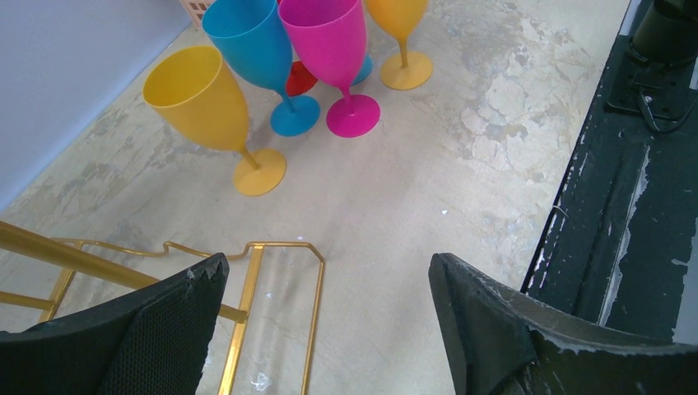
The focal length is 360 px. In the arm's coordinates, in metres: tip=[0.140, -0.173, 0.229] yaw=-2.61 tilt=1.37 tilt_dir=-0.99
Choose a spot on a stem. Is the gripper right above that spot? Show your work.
Stem: pixel (245, 154)
Spot straight below the gripper: (397, 342)
Error right in the picture ~ -0.166 m
Error up in the picture ~ 0.211 m
Picture right, in the arm's axes = (cos(yaw), sin(yaw)) = (cos(-2.61), sin(-2.61)) = (-0.862, -0.507)
Picture up, in the arm's axes = (-sin(yaw), cos(yaw)) = (0.507, -0.862)
Move = error right * picture right + error up * picture up = -0.166 * (-0.862, -0.507) + 0.211 * (0.507, -0.862) = (0.250, -0.098) m
Goal = tip + move = (0.140, -0.173) + (0.250, -0.098) = (0.390, -0.271) m
Length of the move = sqrt(0.250**2 + (-0.098)**2) = 0.269 m
Lined up (within 0.02 m)? 0.269 >= 0.02, so no
